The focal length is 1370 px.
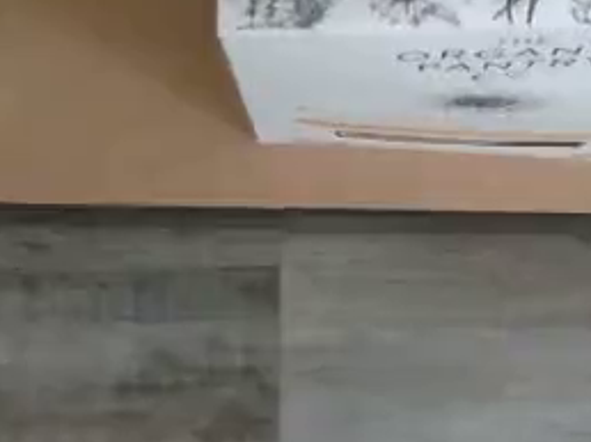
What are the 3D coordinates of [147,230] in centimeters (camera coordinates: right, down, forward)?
(-5.6, 0.3, 52.0)

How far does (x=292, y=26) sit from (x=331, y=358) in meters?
0.264

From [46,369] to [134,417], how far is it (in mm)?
38

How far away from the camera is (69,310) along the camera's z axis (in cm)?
51.9

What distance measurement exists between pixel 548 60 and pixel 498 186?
158mm

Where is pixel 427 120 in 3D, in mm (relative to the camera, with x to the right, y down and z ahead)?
(34, -26, 363)

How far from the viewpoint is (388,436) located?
0.512 meters

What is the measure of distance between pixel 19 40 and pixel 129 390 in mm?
141

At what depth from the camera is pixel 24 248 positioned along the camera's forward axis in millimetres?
521

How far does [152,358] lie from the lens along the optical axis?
1.694 feet

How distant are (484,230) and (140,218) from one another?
12.8cm

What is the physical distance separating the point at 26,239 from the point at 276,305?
0.099 meters

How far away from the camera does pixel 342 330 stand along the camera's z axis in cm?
51.6

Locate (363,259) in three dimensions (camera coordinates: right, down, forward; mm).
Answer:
(25, 15, 518)

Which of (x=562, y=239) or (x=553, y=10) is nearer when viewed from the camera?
(x=553, y=10)

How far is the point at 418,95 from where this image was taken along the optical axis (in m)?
0.326

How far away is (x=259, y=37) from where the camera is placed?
0.887 feet

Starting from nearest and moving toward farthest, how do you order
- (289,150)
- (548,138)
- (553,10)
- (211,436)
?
(553,10)
(548,138)
(289,150)
(211,436)

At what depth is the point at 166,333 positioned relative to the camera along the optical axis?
1.697ft

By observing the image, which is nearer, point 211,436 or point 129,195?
point 129,195

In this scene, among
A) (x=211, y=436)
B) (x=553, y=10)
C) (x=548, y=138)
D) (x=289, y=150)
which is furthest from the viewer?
(x=211, y=436)

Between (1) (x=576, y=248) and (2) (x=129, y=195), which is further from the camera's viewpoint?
(1) (x=576, y=248)

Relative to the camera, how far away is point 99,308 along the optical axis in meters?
0.519
